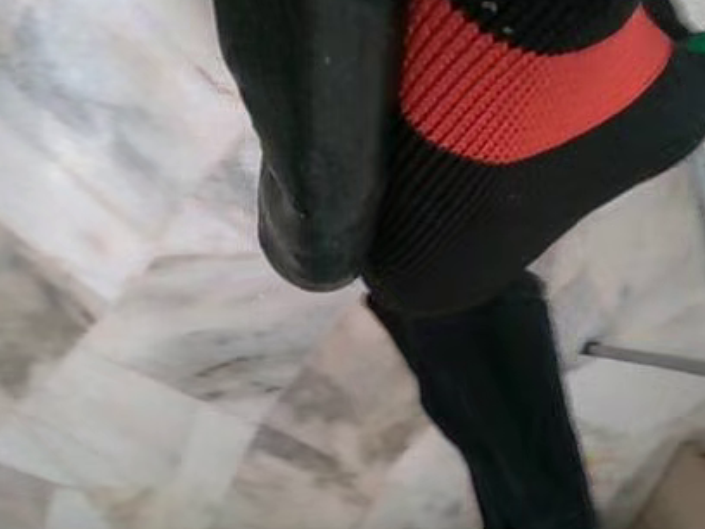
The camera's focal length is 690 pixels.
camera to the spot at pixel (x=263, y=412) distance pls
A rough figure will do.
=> Roughly 1178 mm.
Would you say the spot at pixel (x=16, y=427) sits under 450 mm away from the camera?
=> no
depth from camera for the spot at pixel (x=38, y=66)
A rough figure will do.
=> It's roughly 801 mm from the lens.
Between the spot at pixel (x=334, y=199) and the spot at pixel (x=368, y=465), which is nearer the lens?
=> the spot at pixel (x=334, y=199)
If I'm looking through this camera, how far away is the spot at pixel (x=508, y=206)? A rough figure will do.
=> Roughly 76 mm.
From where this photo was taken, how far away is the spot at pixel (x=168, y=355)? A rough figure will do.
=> It's 1073 mm away.
